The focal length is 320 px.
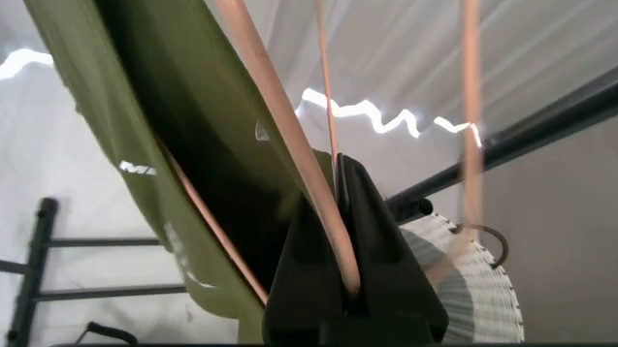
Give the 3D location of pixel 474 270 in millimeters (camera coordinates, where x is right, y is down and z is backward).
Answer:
(453, 266, -855)

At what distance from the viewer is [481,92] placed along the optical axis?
4.092ft

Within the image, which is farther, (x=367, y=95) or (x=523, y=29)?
(x=367, y=95)

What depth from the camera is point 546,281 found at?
117.2 cm

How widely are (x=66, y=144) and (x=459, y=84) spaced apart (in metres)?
1.388

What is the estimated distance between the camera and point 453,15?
91.1 centimetres

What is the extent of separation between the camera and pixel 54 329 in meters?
0.824

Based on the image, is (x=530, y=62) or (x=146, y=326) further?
(x=530, y=62)

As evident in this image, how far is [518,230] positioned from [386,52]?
2.957 ft

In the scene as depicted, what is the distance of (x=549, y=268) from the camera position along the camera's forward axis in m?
1.165

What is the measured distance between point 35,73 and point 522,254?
1.902 meters

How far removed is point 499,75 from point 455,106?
0.222m

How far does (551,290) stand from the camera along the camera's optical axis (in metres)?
1.155

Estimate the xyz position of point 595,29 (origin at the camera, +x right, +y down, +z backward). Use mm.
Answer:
(863, -434, -939)

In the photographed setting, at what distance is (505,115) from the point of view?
1415mm

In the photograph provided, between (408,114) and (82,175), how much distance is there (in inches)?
49.93

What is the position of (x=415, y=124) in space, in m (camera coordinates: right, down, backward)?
(0.492, -0.229, -1.454)

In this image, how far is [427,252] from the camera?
3.106ft

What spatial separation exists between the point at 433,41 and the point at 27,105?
131.8cm

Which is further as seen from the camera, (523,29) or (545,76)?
(545,76)

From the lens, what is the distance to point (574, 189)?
1.109 metres
